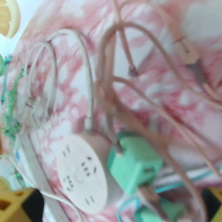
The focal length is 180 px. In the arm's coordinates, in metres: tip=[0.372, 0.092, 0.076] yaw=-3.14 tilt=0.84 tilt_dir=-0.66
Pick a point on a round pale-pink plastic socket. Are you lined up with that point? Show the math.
Round pale-pink plastic socket: at (82, 173)
Spot straight below the gripper: (181, 170)
Offset right in the image ≈ -0.104 m
Offset up in the image ≈ -0.018 m
Image right, in the arm's axes = (cos(yaw), sin(yaw)) = (cos(-3.14), sin(-3.14)) = (-1.000, -0.002)
Image up, in the arm's axes = (-sin(yaw), cos(yaw)) = (0.002, -1.000)
Move = offset right × image right + offset up × image up = -0.104 × (-1.000, -0.002) + (-0.018) × (0.002, -1.000) = (0.104, 0.018) m
Goal = tip + move = (0.372, 0.092) + (0.104, 0.018) = (0.476, 0.110) m
Distance to move = √(0.104² + 0.018²) = 0.106 m
Lined up (within 0.02 m)? 0.106 ≥ 0.02, so no
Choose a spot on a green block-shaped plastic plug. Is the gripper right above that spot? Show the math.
Green block-shaped plastic plug: at (133, 167)
Spot straight below the gripper: (181, 170)
Offset right in the image ≈ -0.025 m
Offset up in the image ≈ 0.008 m
Image right, in the arm's axes = (cos(yaw), sin(yaw)) = (cos(-3.14), sin(-3.14)) = (-1.000, -0.002)
Image up, in the arm's axes = (-sin(yaw), cos(yaw)) = (0.002, -1.000)
Move = offset right × image right + offset up × image up = -0.025 × (-1.000, -0.002) + 0.008 × (0.002, -1.000) = (0.025, -0.008) m
Goal = tip + move = (0.372, 0.092) + (0.025, -0.008) = (0.397, 0.084) m
Distance to move = √(0.025² + (-0.008)²) = 0.026 m
Lined up (within 0.02 m)? 0.026 ≥ 0.02, so no
